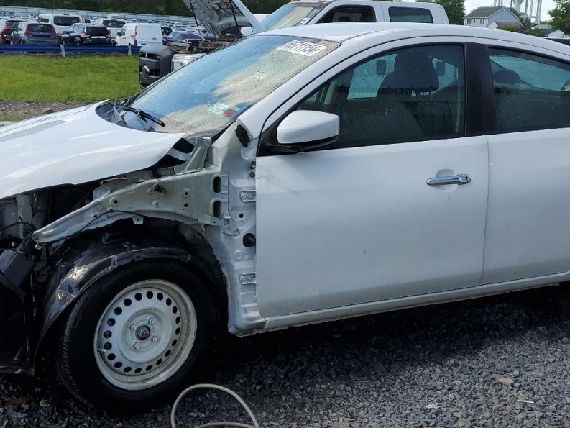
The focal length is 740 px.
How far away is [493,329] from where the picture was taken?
4.50 m

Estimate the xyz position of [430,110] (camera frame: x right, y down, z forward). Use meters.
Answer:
(0.78, -0.55, 3.90)

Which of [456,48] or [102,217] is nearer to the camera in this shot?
[102,217]

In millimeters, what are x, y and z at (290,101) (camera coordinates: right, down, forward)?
(29, -545, 3576)

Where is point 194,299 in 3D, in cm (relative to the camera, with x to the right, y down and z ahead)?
(-42, 40, 347)

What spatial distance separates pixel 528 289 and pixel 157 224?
260 centimetres

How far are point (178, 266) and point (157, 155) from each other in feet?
1.68

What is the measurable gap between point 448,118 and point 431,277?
0.86 metres

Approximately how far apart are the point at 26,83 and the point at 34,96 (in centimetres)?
298

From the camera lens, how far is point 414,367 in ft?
13.1

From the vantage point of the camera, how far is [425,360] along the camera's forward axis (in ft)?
13.3

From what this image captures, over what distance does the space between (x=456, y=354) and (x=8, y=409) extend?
2.36 m

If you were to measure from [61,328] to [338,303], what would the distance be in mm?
1322

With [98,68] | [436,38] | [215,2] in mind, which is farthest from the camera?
[98,68]

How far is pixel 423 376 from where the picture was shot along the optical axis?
388 cm

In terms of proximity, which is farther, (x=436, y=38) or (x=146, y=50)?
(x=146, y=50)

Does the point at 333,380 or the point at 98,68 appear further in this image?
the point at 98,68

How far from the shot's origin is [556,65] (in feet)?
14.1

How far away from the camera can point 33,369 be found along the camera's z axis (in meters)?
3.29

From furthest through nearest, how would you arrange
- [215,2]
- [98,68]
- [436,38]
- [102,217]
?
1. [98,68]
2. [215,2]
3. [436,38]
4. [102,217]

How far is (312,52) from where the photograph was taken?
3.86 meters

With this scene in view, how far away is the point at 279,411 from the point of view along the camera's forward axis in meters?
3.54

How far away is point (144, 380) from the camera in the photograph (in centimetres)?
347
